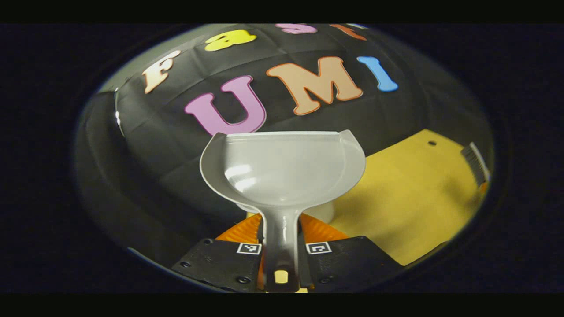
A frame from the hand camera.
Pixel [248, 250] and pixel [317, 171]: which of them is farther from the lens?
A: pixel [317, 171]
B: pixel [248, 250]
A
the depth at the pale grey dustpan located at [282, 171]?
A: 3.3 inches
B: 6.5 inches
B
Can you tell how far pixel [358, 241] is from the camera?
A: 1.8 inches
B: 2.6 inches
B
